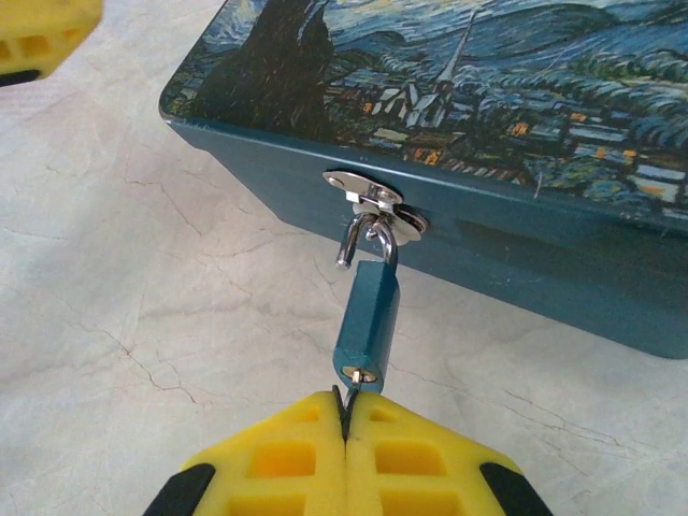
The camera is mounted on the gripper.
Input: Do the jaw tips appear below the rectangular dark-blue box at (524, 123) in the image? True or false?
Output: True.
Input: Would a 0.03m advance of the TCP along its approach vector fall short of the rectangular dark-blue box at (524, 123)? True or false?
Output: false
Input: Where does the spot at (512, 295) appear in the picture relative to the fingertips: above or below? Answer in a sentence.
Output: In the picture, the spot at (512, 295) is above the fingertips.
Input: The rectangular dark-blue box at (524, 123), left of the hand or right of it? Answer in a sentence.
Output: With the gripper as reference, the rectangular dark-blue box at (524, 123) sits to the right.
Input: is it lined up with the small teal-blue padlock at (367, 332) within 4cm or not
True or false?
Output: true
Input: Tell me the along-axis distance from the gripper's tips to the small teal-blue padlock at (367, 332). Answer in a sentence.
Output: For the fingertips to be even with the small teal-blue padlock at (367, 332), the arm must advance 0.01m.
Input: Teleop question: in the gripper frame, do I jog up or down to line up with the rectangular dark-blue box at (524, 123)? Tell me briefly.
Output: It's up.
